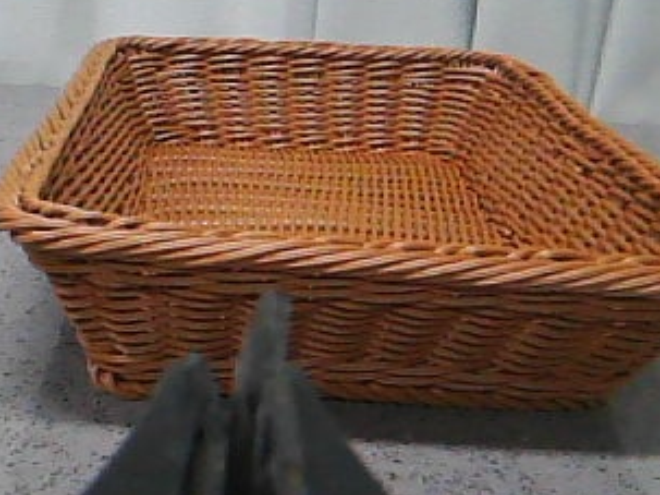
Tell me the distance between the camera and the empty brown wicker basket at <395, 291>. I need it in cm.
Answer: ~30.8 cm
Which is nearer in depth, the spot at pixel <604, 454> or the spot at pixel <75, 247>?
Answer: the spot at pixel <75, 247>
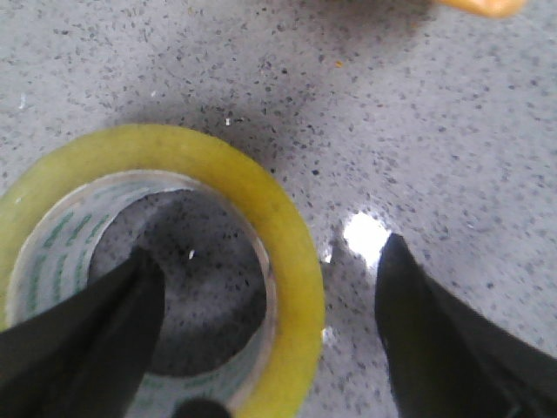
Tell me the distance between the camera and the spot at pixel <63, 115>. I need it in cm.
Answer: ~18.3 cm
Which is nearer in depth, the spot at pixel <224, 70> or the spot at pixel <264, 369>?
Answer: the spot at pixel <264, 369>
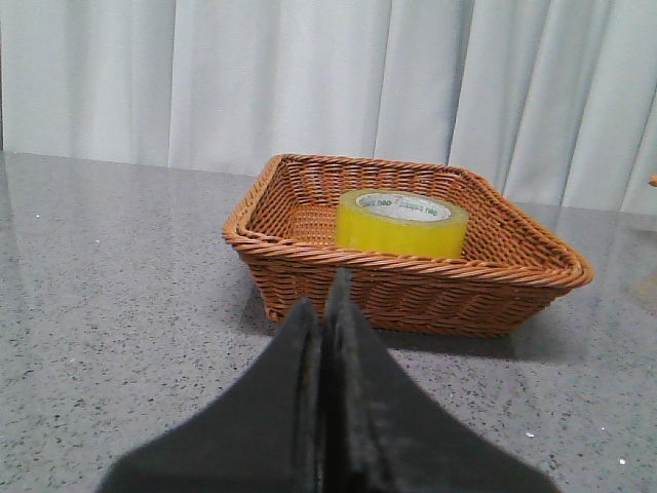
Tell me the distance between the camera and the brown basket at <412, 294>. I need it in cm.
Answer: ~31.8 cm
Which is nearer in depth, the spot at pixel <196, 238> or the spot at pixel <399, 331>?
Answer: the spot at pixel <399, 331>
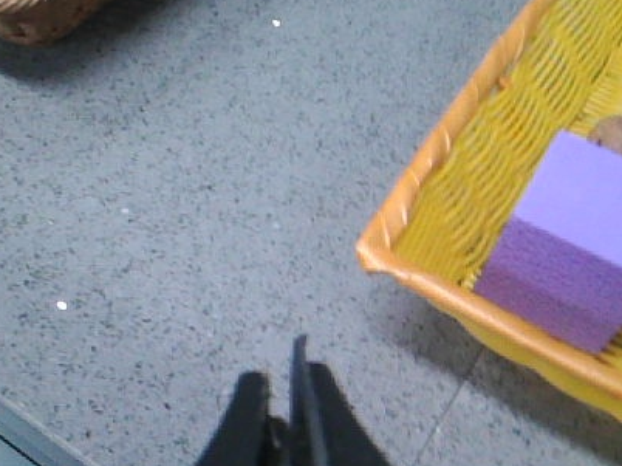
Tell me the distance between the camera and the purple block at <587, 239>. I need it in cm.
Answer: ~30.5 cm
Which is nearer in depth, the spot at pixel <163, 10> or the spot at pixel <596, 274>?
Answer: the spot at pixel <596, 274>
